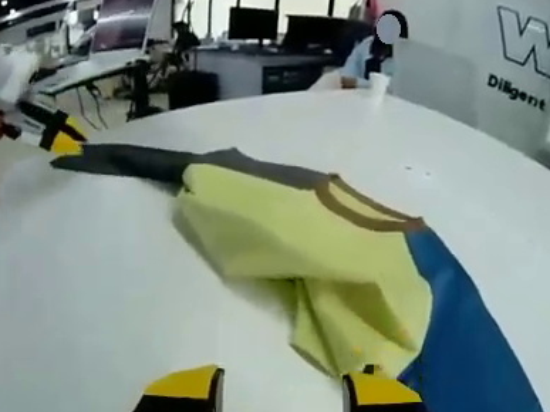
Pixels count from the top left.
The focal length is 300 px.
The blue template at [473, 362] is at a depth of 6.5in.
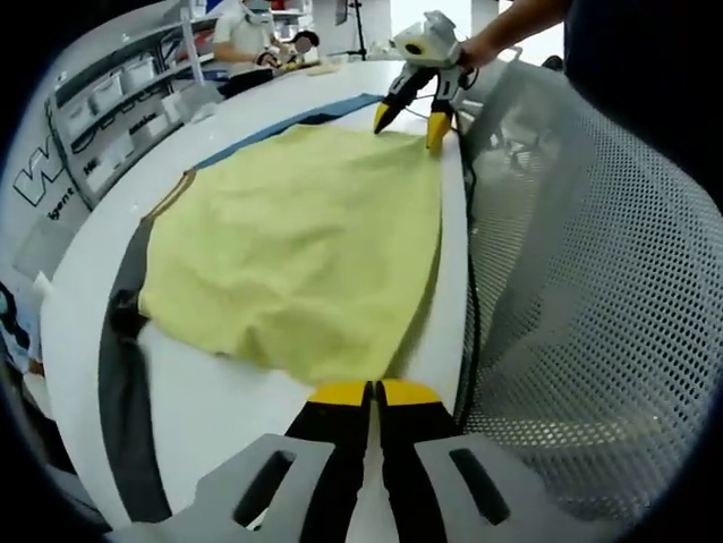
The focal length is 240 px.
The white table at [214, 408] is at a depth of 4.7in.
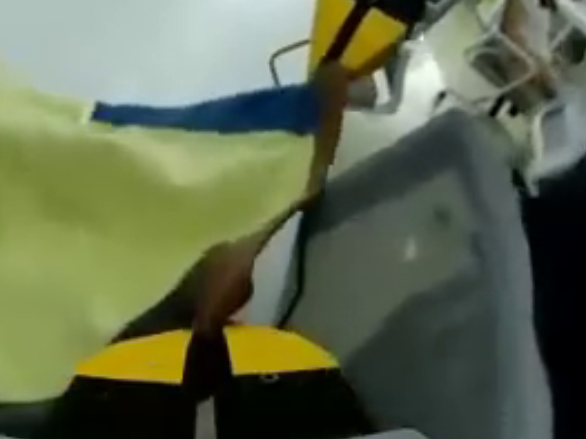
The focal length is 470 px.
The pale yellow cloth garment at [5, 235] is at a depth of 10.2in.
